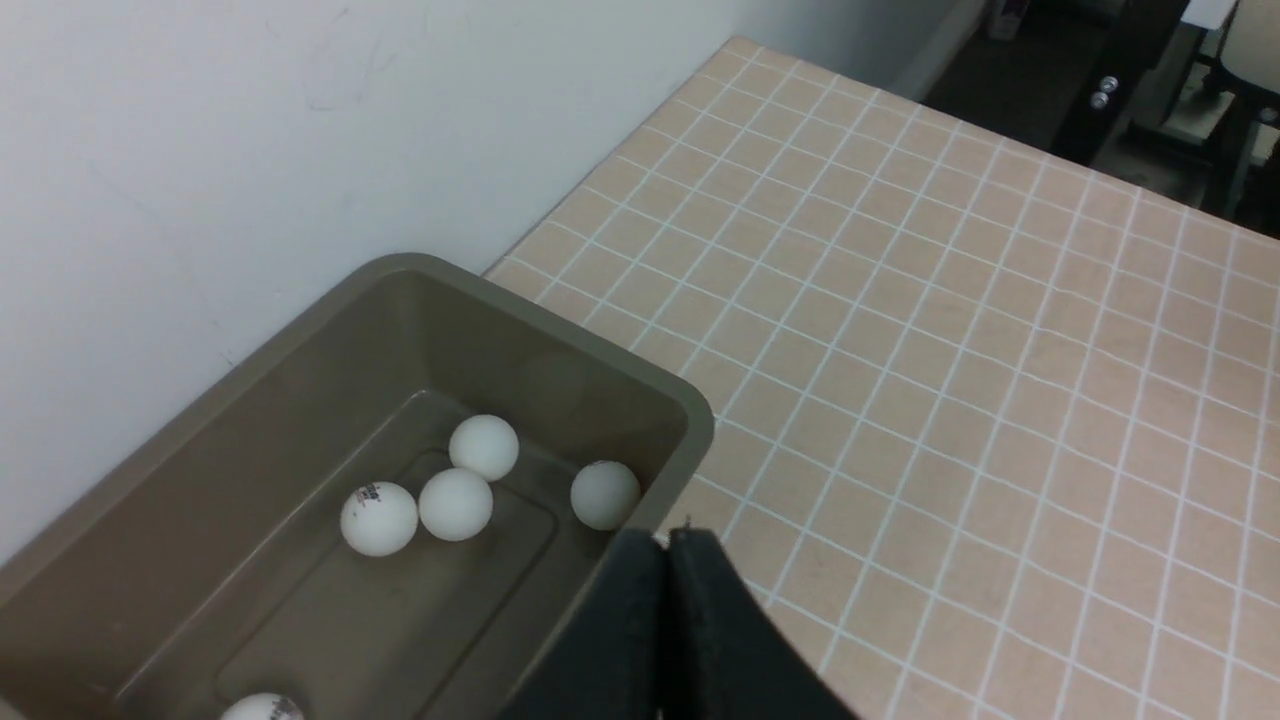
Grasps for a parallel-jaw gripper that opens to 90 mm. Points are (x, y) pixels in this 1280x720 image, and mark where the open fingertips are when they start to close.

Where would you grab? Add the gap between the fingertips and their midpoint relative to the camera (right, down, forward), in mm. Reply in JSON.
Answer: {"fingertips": [[427, 468], [501, 544]], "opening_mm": 69, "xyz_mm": [-103, 77, 518]}

